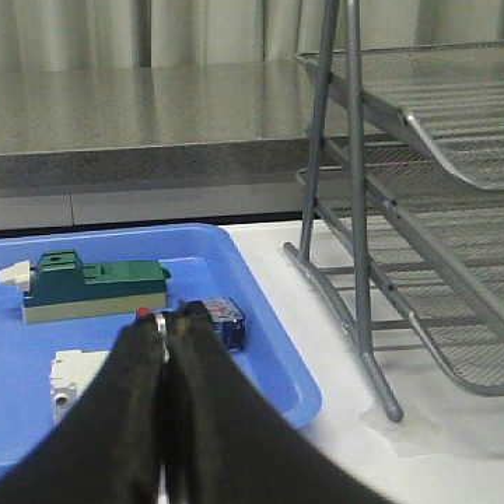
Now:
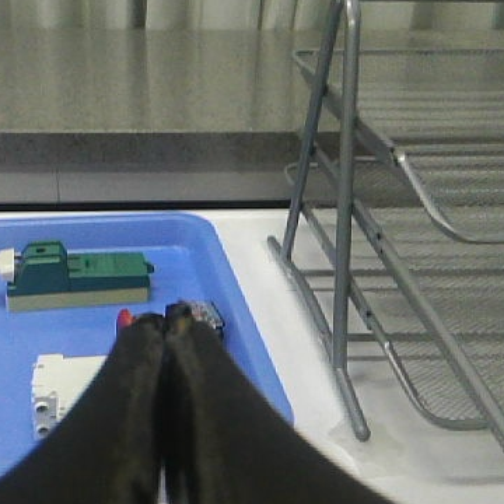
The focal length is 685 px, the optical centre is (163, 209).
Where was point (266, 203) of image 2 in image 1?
[281, 216]
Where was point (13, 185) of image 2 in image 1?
[26, 208]
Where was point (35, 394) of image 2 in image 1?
[54, 386]
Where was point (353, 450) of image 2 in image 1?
[386, 431]
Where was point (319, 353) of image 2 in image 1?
[345, 344]
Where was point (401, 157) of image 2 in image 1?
[409, 116]
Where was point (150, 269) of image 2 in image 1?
[167, 274]
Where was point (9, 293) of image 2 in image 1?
[25, 303]
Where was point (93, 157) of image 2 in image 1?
[104, 175]
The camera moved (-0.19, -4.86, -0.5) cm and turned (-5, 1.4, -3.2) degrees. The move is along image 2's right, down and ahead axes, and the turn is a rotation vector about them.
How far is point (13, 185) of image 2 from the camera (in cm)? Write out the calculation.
In image 1: (26, 208)
Lens distortion: small
With the camera's turn undone = (26, 208) rotated by (5, -1.4, 3.2) degrees = (10, 140)
Disparity in y = 140 - 185 = -45 px
Pixels from centre = 140 - 209 = -69 px
Depth = (focal length * move down - pixels from centre * move ahead) / disparity = (685 * (-4.86) - (-69) * (-0.5)) / (-45) = (-3329.1 - 34.5) / (-45) = -3363.6 / (-45) = 74.7 cm
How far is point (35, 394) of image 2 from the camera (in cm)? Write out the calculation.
In image 1: (54, 386)
Lens distortion: small
With the camera's turn undone = (54, 386) rotated by (5, -1.4, 3.2) degrees = (31, 317)
Disparity in y = 317 - 394 = -77 px
Pixels from centre = 317 - 209 = 108 px
Depth = (focal length * move down - pixels from centre * move ahead) / disparity = (685 * (-4.86) - 108 * (-0.5)) / (-77) = (-3329.1 - (-54)) / (-77) = -3275.1 / (-77) = 42.5 cm
